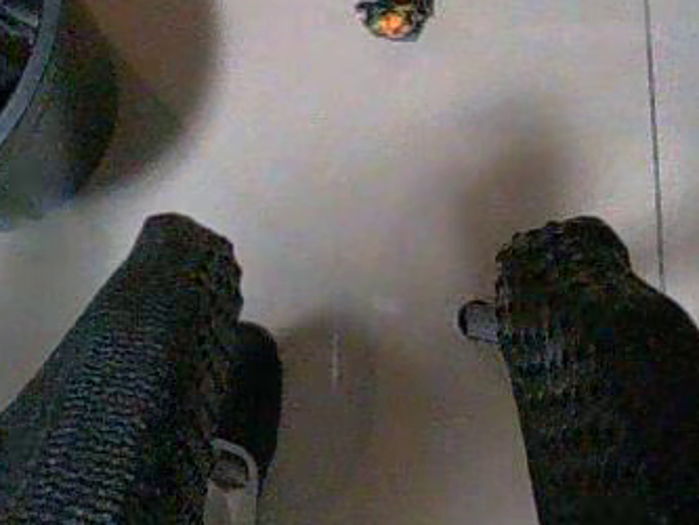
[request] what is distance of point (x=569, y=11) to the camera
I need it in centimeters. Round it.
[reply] Approximately 64 centimeters.
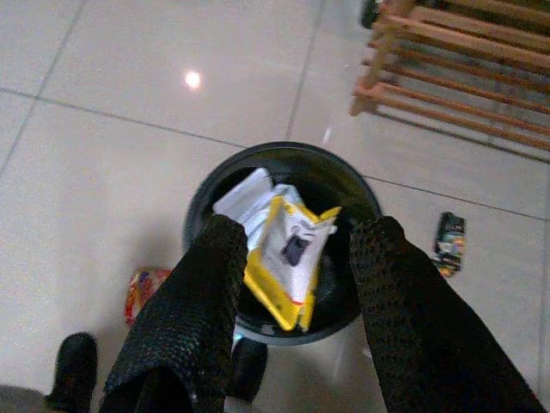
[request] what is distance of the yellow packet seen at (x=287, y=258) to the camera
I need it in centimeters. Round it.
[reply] Approximately 48 centimeters.
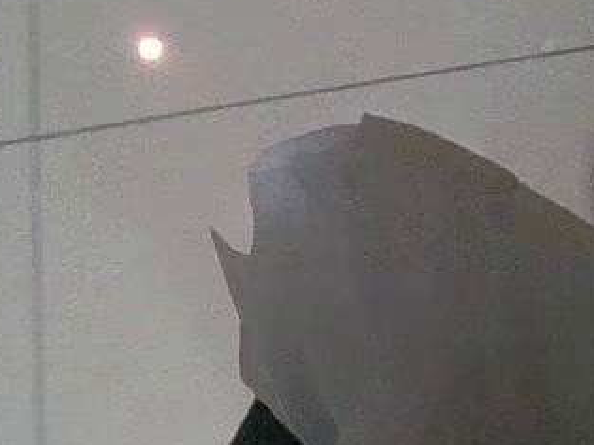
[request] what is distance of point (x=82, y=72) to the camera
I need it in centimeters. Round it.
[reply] Approximately 76 centimeters.
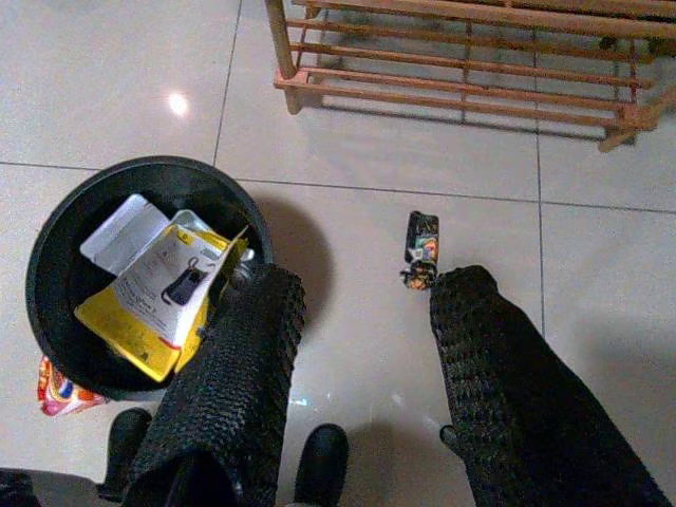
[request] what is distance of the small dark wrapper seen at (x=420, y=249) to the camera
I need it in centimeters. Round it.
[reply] Approximately 66 centimeters.
